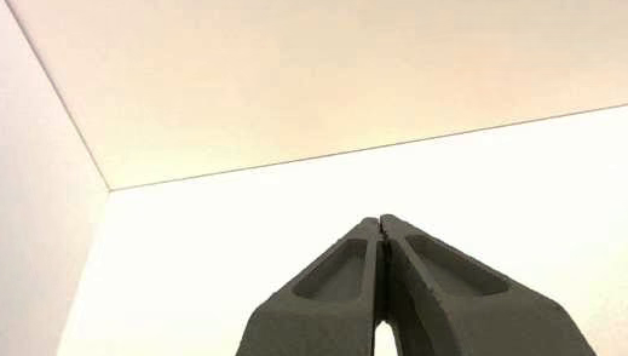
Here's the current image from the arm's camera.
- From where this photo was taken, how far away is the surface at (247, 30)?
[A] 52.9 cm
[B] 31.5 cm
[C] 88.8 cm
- [A]
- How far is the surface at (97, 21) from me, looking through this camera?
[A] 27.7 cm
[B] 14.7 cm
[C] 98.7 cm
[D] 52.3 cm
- [D]
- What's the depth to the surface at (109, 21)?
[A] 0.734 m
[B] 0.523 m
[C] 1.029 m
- [B]
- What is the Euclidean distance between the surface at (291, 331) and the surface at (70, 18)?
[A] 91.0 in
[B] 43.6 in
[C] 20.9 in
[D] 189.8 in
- [C]
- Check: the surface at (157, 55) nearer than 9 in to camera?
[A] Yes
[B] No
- [B]
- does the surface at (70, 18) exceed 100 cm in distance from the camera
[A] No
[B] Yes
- [A]
